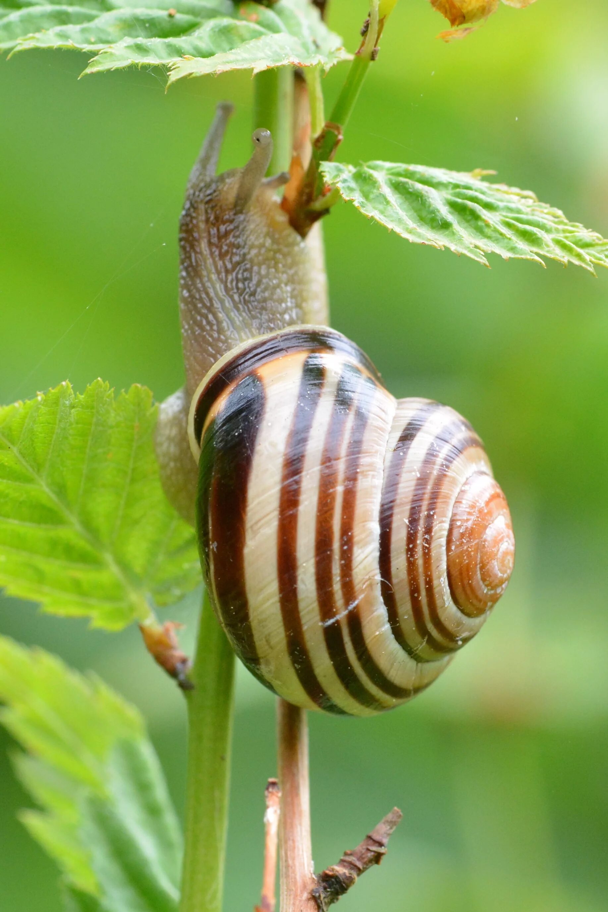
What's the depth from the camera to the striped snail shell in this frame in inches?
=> 2.4 inches
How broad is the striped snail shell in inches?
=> 0.8 inches
